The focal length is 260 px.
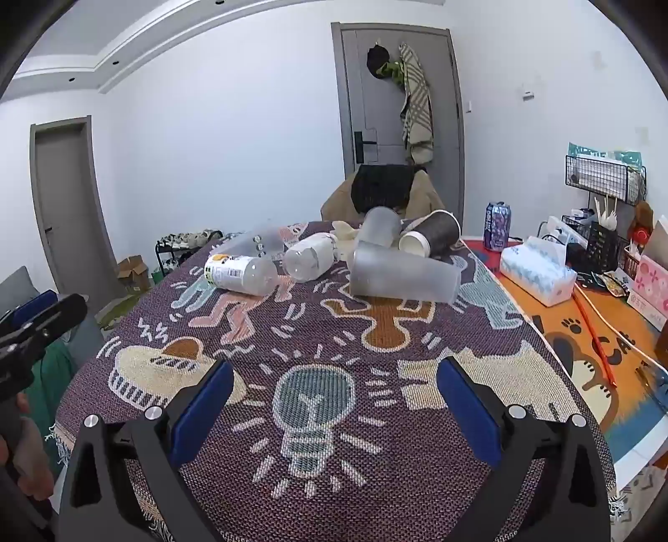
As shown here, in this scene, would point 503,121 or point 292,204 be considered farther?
point 292,204

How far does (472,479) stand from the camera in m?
0.134

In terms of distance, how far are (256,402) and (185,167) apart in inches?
86.16

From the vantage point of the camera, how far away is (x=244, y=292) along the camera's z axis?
1.331 ft

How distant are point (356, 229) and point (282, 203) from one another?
1381 mm

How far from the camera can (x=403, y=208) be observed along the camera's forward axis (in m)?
1.005

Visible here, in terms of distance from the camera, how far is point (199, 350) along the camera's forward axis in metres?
0.297

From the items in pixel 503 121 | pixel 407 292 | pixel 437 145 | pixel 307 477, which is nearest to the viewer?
pixel 307 477

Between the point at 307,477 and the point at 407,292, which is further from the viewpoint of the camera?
the point at 407,292

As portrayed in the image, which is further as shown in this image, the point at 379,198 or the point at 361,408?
the point at 379,198

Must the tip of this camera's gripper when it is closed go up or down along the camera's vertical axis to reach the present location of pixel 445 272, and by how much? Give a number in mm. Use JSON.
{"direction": "up", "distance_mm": 56}

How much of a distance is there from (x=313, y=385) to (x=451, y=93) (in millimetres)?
2048

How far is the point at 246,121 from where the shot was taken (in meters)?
1.547

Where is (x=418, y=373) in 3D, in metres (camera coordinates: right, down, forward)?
(0.088, 0.091, 0.244)

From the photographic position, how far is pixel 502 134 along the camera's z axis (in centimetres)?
98.4

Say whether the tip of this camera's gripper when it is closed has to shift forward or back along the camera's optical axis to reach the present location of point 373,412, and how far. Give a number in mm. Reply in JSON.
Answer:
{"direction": "forward", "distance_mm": 81}

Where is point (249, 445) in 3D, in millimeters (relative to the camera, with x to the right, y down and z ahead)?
(-73, 140, 185)

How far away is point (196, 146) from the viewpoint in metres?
1.638

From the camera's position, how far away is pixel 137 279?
209.7cm

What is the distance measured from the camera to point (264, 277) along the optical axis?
40.2 cm

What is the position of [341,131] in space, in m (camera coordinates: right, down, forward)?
(0.057, -1.084, 1.562)

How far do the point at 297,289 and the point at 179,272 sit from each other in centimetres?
30.0

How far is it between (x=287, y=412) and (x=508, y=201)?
56.91 inches

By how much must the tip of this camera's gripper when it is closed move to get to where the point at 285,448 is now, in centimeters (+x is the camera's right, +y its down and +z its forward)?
(-4.2, 10.2, 5.3)

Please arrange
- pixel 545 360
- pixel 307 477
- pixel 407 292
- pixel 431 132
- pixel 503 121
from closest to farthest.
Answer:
pixel 307 477 < pixel 545 360 < pixel 407 292 < pixel 503 121 < pixel 431 132

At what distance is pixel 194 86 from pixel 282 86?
0.784 metres

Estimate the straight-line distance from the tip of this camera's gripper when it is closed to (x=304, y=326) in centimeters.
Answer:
20.8
